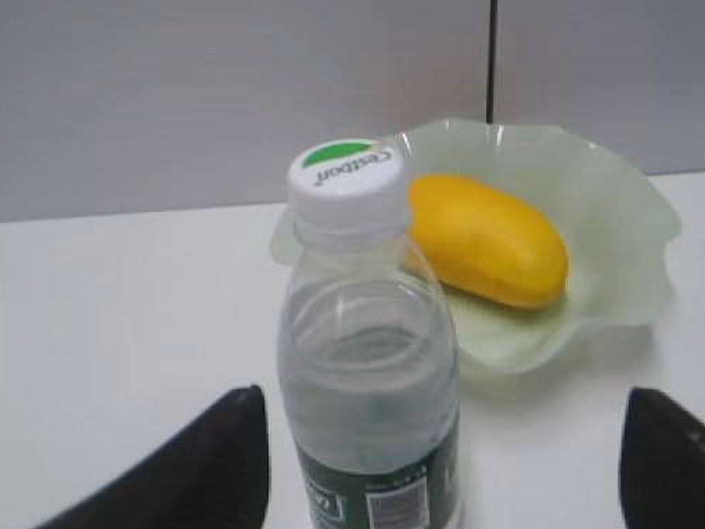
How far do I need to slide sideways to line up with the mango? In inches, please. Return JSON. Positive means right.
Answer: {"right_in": 1.1}
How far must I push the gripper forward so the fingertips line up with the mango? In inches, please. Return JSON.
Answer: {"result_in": 9.3}
